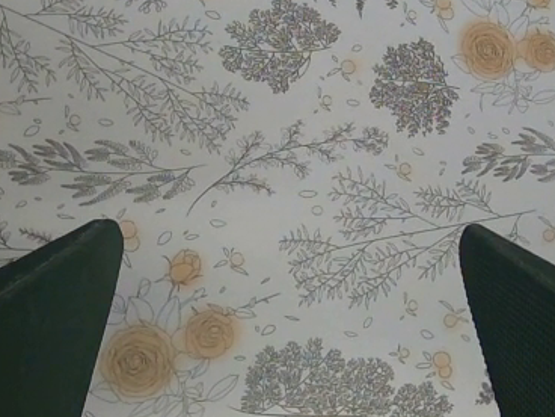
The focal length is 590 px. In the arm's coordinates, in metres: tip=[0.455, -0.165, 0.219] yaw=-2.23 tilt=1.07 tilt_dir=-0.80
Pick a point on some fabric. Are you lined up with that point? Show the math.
Fabric: pixel (300, 37)
Where the gripper would land, going straight down: (206, 253)
Gap right in the picture ≈ 0.052 m
Gap up in the picture ≈ 0.132 m
Picture right, in the arm's axes = (cos(yaw), sin(yaw)) = (cos(-2.23), sin(-2.23)) = (-0.612, -0.790)
Picture up, in the arm's axes = (-sin(yaw), cos(yaw)) = (0.790, -0.612)
Move = gap right × picture right + gap up × picture up = 0.052 × (-0.612, -0.790) + 0.132 × (0.790, -0.612) = (0.072, -0.122) m
Target = tip + move = (0.455, -0.165) + (0.072, -0.122) = (0.527, -0.287) m
Distance to move = √(0.072² + (-0.122)²) = 0.142 m
Lined up (within 0.02 m)? 0.142 ≥ 0.02, so no
